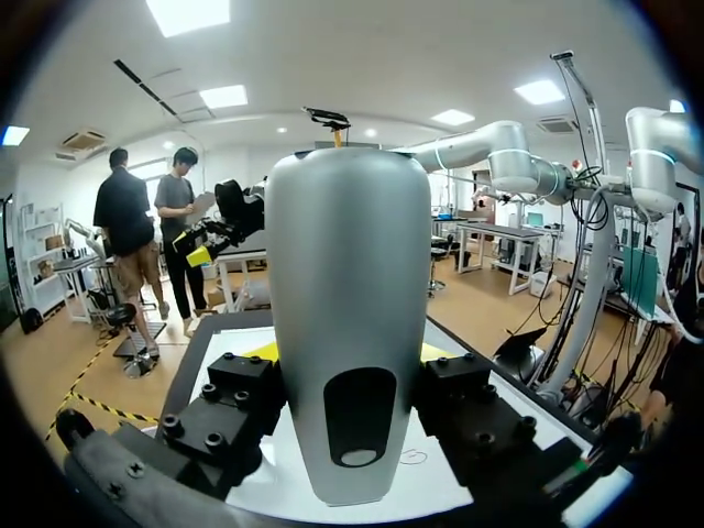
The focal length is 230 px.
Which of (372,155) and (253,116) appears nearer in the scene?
(372,155)

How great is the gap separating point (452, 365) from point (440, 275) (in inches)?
135.62

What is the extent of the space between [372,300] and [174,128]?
14.189ft

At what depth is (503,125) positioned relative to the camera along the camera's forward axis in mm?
411

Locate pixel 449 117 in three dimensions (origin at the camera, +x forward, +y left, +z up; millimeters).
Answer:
(3310, -1723, 2492)

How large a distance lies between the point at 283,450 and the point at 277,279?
317 millimetres

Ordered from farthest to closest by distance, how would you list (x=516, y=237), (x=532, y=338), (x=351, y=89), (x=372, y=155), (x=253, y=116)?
1. (x=253, y=116)
2. (x=351, y=89)
3. (x=516, y=237)
4. (x=532, y=338)
5. (x=372, y=155)

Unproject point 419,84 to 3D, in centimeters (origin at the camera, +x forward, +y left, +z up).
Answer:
(227.1, -86.5, 222.1)

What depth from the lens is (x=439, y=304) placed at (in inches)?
92.99

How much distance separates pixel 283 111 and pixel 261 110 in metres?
0.37

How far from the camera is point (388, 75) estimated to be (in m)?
2.11

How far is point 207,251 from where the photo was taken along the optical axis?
12.56 inches

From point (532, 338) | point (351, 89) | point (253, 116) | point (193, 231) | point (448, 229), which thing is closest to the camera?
point (193, 231)

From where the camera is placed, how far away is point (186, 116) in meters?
2.34

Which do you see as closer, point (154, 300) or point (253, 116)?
point (154, 300)

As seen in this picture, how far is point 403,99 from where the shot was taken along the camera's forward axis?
2.81m

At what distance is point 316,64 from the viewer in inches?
72.03

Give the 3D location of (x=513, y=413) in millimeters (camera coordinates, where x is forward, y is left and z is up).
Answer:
(48, -52, -50)

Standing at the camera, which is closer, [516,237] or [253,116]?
[516,237]

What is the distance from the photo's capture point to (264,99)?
2549 millimetres

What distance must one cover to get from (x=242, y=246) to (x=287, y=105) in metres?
2.53

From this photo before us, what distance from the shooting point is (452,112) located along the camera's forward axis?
3081 mm

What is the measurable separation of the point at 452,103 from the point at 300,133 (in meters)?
2.95
